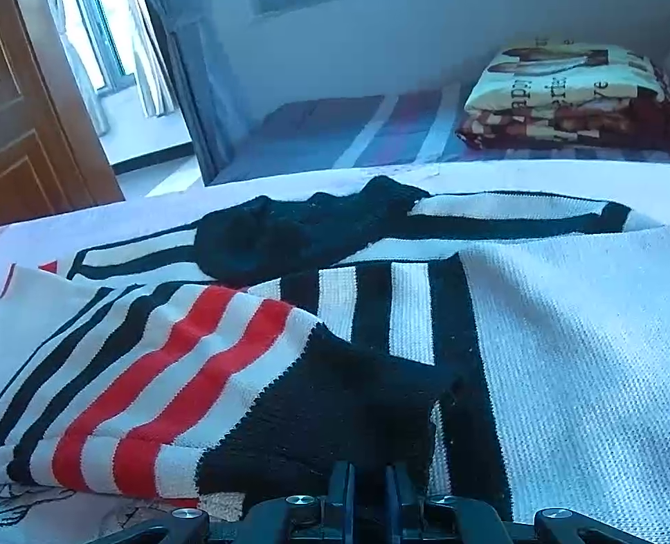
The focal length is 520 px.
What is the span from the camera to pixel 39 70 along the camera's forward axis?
1.989m

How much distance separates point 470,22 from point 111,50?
308.4cm

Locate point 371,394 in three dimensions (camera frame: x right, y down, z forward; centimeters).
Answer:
(1.3, 4.5, 18.5)

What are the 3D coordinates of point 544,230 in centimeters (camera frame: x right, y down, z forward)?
(11.0, -2.4, 25.8)

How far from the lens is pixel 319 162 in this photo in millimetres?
1265

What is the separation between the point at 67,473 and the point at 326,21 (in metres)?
1.738

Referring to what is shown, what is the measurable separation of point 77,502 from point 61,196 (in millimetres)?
2329

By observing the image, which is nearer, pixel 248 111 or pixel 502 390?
pixel 502 390

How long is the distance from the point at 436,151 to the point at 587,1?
0.832m

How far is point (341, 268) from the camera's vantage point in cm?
26.9

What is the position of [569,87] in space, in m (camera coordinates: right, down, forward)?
(0.481, -0.408, 0.962)

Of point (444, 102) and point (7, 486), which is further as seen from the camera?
point (444, 102)

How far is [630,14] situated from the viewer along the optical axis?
4.217 ft

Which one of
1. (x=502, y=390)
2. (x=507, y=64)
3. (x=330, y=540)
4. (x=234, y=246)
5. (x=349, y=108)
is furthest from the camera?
(x=349, y=108)

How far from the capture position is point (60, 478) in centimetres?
18.7

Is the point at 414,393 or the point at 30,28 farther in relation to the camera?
the point at 30,28

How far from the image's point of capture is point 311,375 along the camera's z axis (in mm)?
204

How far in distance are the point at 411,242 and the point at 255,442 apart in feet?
0.492

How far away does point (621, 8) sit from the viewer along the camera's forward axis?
4.224 feet

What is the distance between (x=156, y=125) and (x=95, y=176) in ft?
4.317

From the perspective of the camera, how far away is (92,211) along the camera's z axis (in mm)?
539

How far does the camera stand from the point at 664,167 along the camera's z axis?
311 mm

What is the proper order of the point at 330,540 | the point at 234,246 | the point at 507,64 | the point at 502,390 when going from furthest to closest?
the point at 507,64, the point at 234,246, the point at 502,390, the point at 330,540
